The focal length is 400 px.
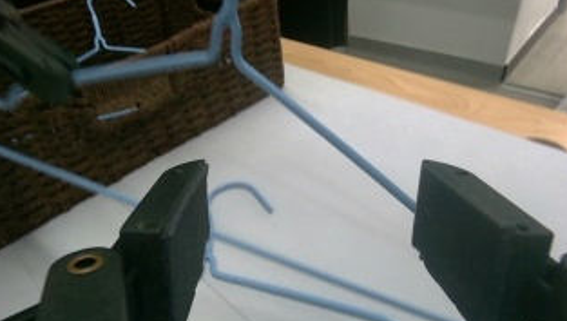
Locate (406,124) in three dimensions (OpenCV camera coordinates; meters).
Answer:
(0.128, -0.037, 0.412)

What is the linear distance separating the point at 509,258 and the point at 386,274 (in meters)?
0.220

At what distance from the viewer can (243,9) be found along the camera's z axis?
0.410 metres

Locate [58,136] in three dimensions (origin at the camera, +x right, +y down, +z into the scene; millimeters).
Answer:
(-191, -20, 331)

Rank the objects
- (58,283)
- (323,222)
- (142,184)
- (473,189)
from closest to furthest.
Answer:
1. (58,283)
2. (473,189)
3. (323,222)
4. (142,184)

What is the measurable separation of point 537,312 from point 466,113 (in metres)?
0.424

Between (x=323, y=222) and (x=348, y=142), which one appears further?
(x=348, y=142)

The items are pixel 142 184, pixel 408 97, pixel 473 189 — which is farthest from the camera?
pixel 408 97

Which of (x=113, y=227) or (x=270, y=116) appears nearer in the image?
(x=113, y=227)

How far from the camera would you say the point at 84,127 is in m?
0.342

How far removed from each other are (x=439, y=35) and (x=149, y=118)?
5.340ft

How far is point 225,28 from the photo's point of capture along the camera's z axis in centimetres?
40.3

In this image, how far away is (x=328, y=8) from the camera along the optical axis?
1.751 meters

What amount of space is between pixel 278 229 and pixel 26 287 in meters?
0.202

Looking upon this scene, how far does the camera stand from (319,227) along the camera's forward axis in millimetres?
318

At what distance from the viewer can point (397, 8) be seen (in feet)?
5.785

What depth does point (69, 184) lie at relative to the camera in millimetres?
354

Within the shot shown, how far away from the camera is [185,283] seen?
79mm

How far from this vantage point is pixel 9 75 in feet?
0.648

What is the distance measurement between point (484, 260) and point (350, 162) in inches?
11.89

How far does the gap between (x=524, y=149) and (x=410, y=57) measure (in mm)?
1570

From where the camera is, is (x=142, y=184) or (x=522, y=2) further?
(x=522, y=2)

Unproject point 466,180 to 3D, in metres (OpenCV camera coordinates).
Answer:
(0.042, 0.005, 0.091)
